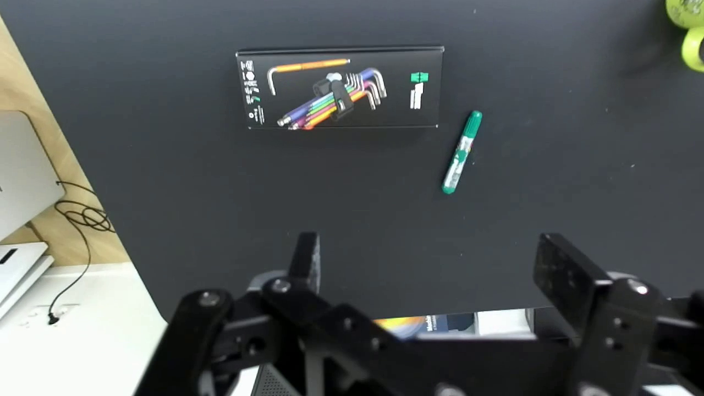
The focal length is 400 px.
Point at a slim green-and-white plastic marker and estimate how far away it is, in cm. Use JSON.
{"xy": [462, 154], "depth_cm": 54.0}
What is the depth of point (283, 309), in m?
0.105
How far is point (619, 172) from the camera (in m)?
0.557
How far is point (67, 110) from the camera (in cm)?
55.7
